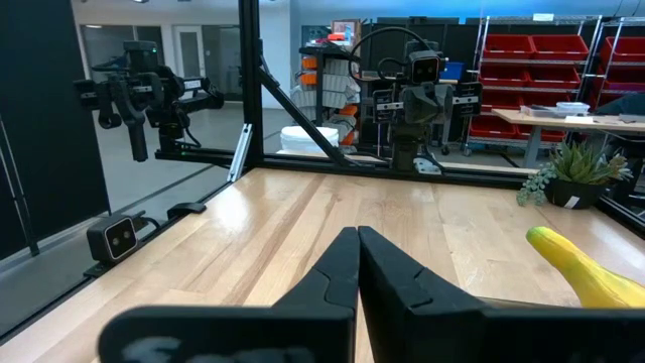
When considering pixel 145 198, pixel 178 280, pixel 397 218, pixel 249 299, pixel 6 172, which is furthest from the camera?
pixel 145 198

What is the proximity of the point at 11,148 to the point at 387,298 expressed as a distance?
2381 millimetres

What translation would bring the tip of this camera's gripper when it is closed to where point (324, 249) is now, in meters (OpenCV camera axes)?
(-0.011, 0.073, 0.339)

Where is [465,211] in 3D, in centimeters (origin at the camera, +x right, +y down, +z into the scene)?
(25.4, 5.1, 58.4)

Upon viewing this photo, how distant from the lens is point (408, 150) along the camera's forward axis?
2.387ft

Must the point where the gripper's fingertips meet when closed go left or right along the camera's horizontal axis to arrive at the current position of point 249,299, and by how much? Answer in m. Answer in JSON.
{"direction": "left", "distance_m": 0.091}

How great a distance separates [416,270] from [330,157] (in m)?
0.690

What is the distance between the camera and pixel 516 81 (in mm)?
3817

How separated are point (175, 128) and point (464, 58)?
4.065 meters

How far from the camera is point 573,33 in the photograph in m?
3.646

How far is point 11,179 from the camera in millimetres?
1742

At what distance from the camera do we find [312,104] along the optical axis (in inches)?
106.92

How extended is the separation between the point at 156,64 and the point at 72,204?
198.8 centimetres

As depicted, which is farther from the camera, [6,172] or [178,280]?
[6,172]

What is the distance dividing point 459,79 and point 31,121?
160.97 inches

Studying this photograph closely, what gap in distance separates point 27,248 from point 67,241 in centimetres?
19.5

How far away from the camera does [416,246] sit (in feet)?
1.525

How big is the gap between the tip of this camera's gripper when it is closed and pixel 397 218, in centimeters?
45.7

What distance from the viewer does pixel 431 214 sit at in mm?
567

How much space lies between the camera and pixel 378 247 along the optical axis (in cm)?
8.6

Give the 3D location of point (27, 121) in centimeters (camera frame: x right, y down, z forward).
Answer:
(-165.7, -34.4, 179.5)

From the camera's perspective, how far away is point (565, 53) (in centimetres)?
362.3

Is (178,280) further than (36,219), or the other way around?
(36,219)

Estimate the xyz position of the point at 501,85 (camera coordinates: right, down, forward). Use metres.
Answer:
(2.118, -1.168, 3.852)

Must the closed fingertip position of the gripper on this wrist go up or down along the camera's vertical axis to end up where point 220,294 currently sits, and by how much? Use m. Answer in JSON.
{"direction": "down", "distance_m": 0.104}

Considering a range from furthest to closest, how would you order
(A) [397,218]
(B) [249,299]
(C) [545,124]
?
(C) [545,124]
(A) [397,218]
(B) [249,299]

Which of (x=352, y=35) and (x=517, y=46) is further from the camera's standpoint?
(x=517, y=46)
